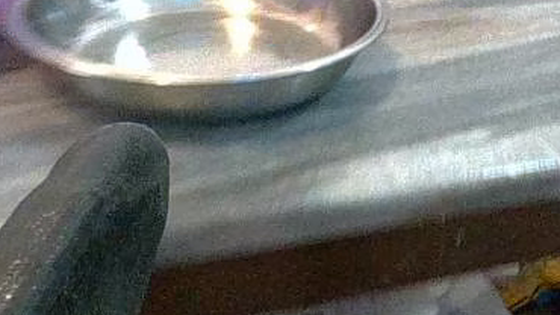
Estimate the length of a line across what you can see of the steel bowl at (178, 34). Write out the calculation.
Real span ≈ 14.3 cm
Opposite edges: (8, 34), (377, 34)
Apparent span = 377 - 8 = 369 px
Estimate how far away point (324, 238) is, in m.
0.215
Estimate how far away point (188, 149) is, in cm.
22.7
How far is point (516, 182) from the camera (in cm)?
23.2
